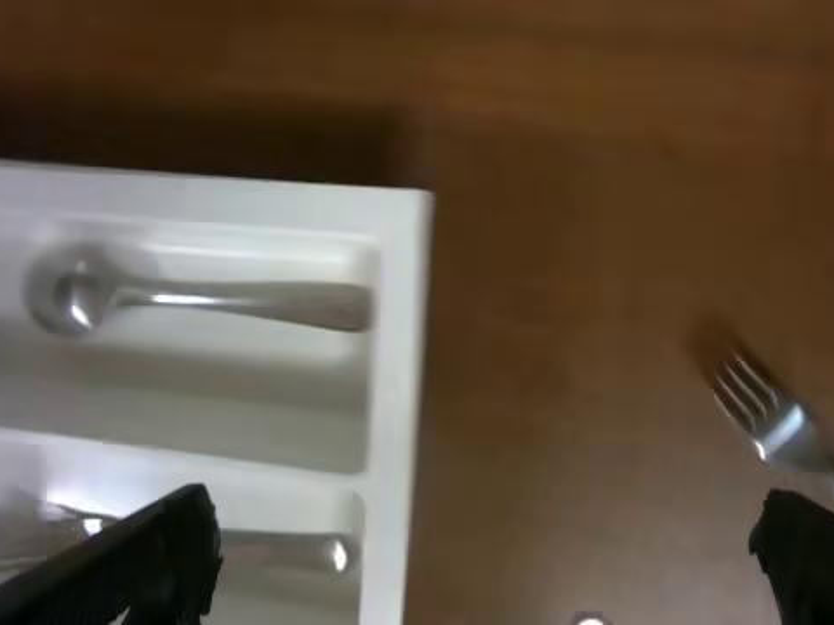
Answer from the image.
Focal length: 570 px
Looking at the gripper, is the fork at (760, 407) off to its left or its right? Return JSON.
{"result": "right"}
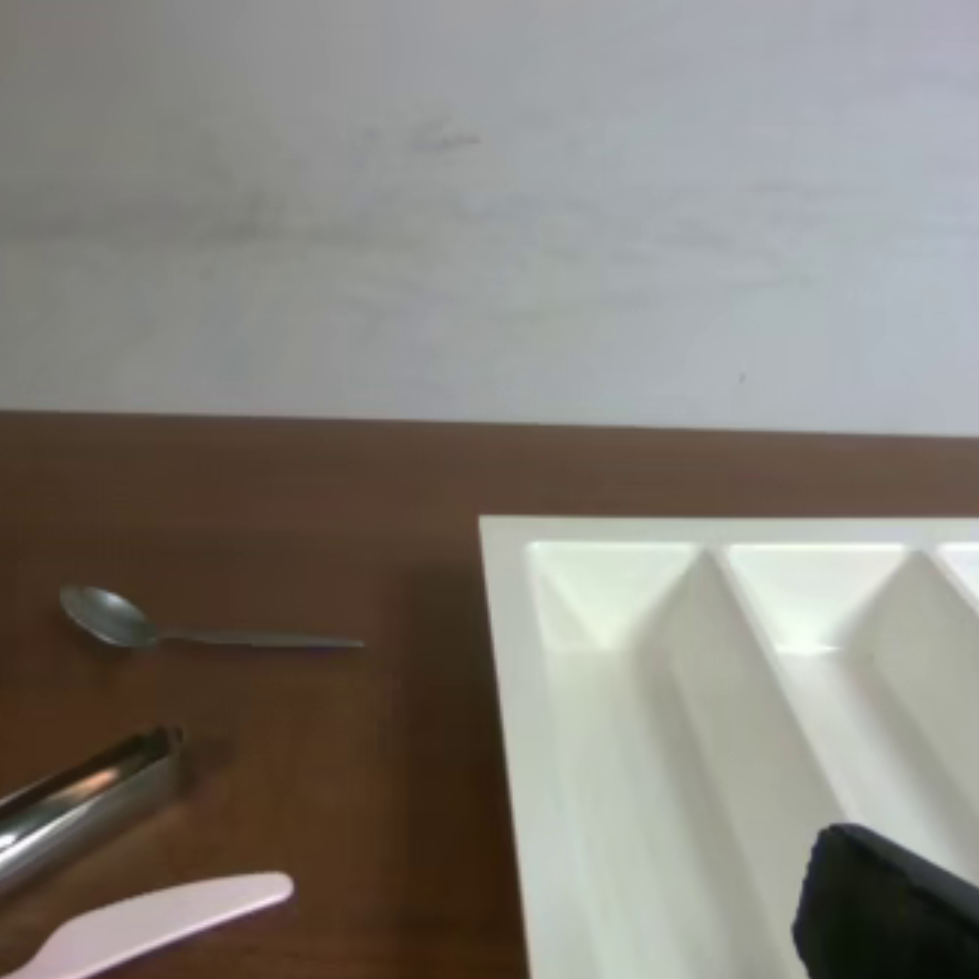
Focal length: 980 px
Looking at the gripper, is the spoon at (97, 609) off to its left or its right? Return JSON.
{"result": "left"}
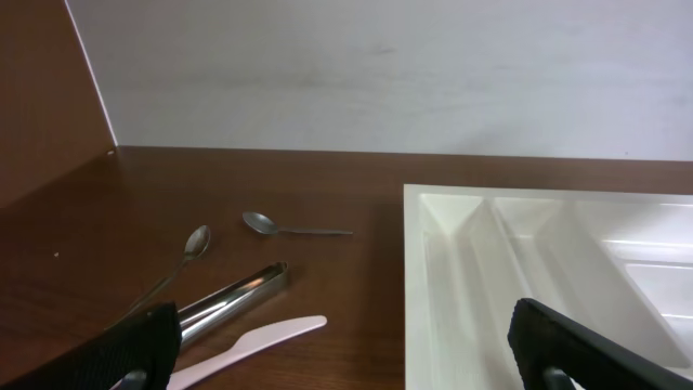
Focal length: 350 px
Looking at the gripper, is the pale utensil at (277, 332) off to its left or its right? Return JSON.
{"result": "left"}
